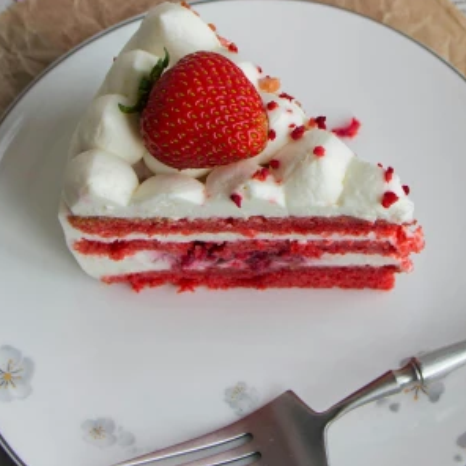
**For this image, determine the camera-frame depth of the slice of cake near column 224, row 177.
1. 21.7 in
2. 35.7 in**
1

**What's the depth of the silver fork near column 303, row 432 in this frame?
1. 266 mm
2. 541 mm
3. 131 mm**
2

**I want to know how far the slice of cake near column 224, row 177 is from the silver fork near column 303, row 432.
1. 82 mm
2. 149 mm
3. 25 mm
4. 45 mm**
1

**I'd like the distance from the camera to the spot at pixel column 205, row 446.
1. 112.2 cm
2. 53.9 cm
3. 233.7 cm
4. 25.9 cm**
2

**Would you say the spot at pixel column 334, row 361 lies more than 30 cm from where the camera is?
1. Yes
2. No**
1

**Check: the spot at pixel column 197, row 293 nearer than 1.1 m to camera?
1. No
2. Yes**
2

